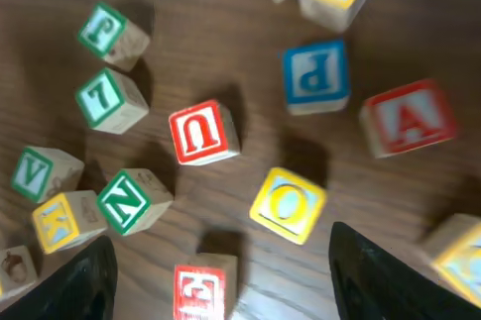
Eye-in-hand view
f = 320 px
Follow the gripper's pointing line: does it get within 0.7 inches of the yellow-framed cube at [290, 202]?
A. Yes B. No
B. No
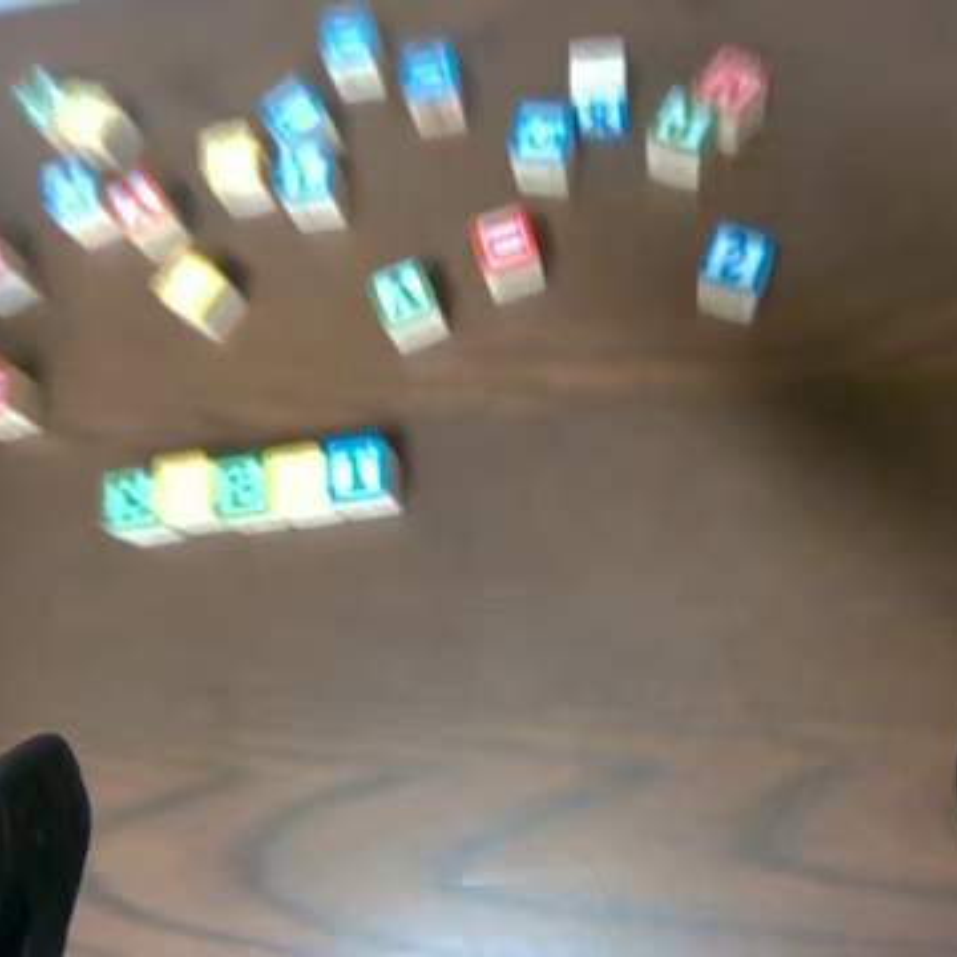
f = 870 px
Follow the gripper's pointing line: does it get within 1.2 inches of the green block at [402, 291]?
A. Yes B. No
B. No
